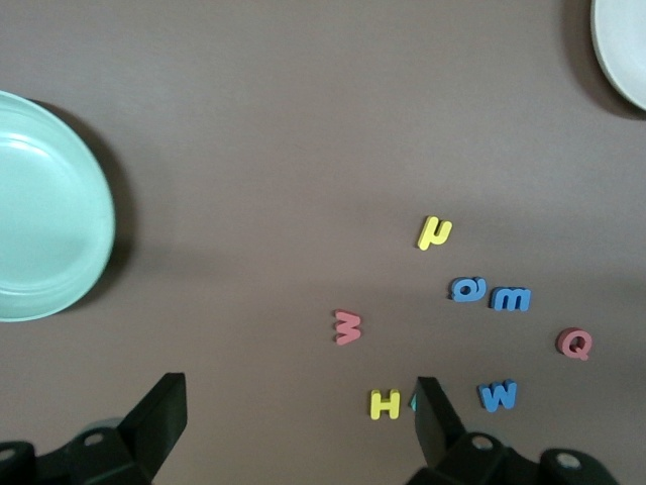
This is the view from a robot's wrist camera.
[INFO] point (x=147, y=192) depth (from camera): 355 mm
[INFO] dist point (x=340, y=449) to point (x=413, y=407): 93 mm
[INFO] depth to point (x=216, y=97): 342 mm
